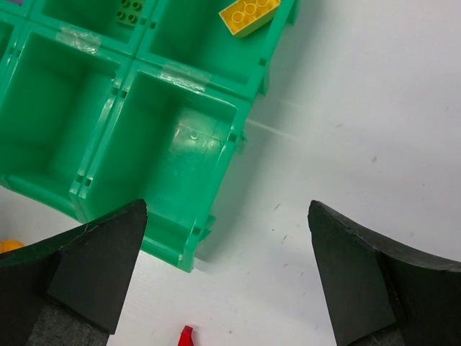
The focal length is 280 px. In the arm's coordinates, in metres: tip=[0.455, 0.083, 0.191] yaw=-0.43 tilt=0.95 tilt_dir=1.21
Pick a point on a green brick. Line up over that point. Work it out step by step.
Green brick: at (130, 11)
Going straight down, the gripper lands at: (249, 199)
Error right in the image: about -0.142 m
Error up in the image: about 0.226 m
Image right, in the arm's axes = (cos(yaw), sin(yaw)) = (cos(-0.43), sin(-0.43)) = (0.909, -0.417)
Image up, in the arm's axes = (-sin(yaw), cos(yaw)) = (0.417, 0.909)
Move = error right * image right + error up * image up = -0.142 * (0.909, -0.417) + 0.226 * (0.417, 0.909) = (-0.035, 0.265) m
Target = tip + move = (0.455, 0.083) + (-0.035, 0.265) = (0.420, 0.348) m
Distance to move = sqrt((-0.035)^2 + 0.265^2) = 0.267 m
Lined up to begin with (within 0.02 m)? 0.267 >= 0.02, so no
